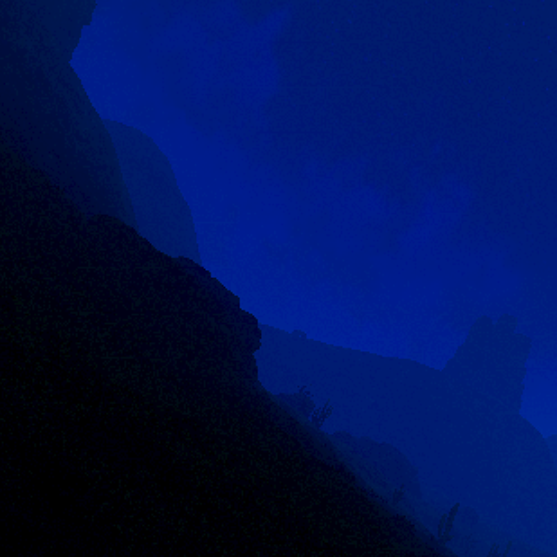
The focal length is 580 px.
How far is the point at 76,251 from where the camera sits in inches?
1111

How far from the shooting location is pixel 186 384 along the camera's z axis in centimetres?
2733

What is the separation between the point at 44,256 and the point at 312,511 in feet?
53.7

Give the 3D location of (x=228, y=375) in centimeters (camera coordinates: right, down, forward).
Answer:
(-300, 592, 3315)

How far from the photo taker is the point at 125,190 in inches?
2958

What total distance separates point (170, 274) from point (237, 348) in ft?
25.2

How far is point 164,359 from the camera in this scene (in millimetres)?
27194

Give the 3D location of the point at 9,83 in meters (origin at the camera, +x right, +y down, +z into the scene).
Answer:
(-21.51, -15.06, 47.29)

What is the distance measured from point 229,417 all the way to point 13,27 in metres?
41.8

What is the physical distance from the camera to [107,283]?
3004 centimetres

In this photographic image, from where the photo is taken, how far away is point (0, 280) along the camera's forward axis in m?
21.5

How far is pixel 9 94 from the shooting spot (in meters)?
46.5

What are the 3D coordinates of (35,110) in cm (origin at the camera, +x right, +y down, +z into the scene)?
(-2045, -1355, 4942)

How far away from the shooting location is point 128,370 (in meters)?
22.7

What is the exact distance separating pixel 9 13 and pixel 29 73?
5077mm

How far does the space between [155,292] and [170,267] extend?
2.68 metres

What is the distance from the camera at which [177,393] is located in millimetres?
25350
